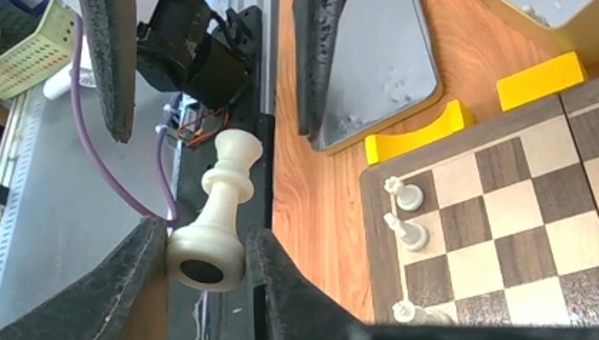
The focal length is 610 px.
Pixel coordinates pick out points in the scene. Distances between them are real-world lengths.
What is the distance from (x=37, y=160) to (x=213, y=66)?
17.05 inches

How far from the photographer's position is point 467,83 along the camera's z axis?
1.540 feet

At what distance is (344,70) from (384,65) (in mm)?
43

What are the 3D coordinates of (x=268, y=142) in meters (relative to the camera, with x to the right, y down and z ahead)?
(-0.030, -0.026, 0.579)

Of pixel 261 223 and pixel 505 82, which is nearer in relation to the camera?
pixel 505 82

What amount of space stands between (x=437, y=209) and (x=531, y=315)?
89mm

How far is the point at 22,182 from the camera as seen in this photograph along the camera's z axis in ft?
2.904

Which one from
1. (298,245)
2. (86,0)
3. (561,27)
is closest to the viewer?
(86,0)

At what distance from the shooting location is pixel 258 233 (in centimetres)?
13.6

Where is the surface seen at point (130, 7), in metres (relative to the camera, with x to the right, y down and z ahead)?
(-0.042, -0.040, 0.148)

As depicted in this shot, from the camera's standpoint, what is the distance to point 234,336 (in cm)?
50.6

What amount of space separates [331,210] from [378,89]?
10.9 cm

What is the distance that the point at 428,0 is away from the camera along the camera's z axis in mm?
528

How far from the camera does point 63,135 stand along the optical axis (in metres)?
0.860

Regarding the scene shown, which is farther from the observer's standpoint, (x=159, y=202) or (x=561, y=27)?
(x=159, y=202)

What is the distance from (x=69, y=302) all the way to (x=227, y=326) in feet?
1.446

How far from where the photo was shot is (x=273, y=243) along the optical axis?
0.125 metres

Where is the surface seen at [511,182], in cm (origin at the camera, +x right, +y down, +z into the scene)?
(12.7, 0.7, 38.8)

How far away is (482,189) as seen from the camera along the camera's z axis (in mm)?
397

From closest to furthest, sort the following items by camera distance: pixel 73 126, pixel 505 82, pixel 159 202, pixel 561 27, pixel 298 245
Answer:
pixel 561 27 → pixel 505 82 → pixel 298 245 → pixel 159 202 → pixel 73 126

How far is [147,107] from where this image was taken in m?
0.742

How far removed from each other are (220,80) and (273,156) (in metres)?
0.095
